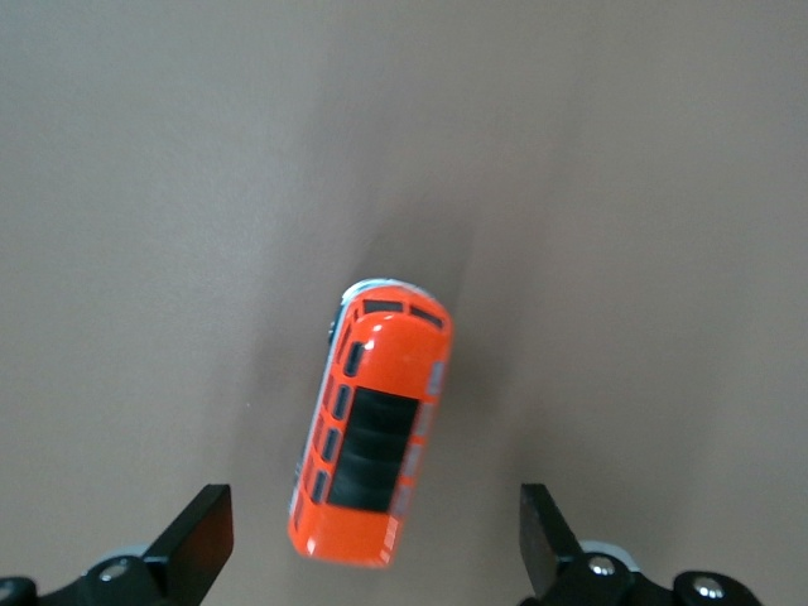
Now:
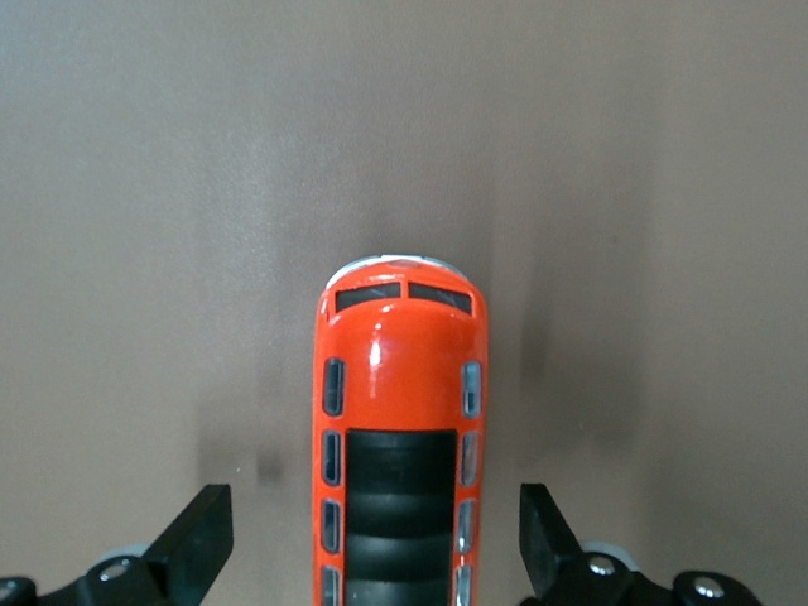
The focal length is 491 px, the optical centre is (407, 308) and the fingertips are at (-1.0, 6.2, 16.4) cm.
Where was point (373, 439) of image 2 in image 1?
[370, 395]
